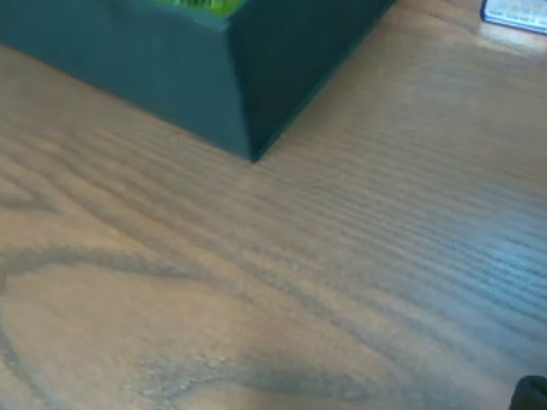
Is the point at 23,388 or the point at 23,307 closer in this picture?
the point at 23,388

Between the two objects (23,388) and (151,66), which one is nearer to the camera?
(23,388)

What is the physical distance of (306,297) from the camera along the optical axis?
22.1 centimetres

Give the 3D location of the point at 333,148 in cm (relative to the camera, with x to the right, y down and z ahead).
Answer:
(2.7, -2.6, 26.4)

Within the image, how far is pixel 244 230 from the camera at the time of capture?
0.241m

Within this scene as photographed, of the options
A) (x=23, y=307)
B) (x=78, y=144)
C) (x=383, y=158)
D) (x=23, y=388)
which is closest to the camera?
(x=23, y=388)

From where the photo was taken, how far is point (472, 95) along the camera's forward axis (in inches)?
10.90

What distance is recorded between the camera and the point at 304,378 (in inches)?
7.95

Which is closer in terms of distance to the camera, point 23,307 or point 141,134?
point 23,307

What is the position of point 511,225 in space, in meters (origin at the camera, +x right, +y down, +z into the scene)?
(0.096, 0.008, 0.233)

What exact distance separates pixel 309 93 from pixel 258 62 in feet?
0.196

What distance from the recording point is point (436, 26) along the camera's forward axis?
0.308 metres

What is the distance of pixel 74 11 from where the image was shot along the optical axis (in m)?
0.245

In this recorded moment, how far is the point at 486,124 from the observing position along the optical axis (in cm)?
26.5

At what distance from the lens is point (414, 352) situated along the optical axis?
20.5cm

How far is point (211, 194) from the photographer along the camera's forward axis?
0.833ft

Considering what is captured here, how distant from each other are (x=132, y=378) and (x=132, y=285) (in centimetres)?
4.0

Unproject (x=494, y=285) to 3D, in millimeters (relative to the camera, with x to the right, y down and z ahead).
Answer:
(84, 31, 218)

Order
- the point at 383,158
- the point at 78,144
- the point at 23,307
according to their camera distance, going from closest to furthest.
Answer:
1. the point at 23,307
2. the point at 383,158
3. the point at 78,144

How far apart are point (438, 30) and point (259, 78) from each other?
4.94 inches

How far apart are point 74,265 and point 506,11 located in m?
0.248

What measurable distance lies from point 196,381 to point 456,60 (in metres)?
0.204

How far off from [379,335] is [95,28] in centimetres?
17.9
